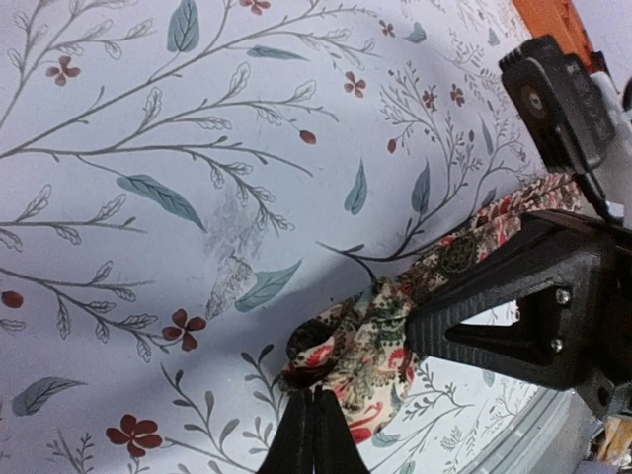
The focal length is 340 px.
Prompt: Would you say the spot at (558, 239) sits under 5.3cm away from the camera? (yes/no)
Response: no

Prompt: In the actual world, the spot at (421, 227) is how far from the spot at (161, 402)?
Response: Best guess: 14.7cm.

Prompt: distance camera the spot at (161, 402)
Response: About 10.2cm.

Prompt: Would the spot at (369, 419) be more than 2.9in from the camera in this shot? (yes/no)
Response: yes

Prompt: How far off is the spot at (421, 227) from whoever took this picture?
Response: Around 17.3cm.

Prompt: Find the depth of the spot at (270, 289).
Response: That's 12.7cm.

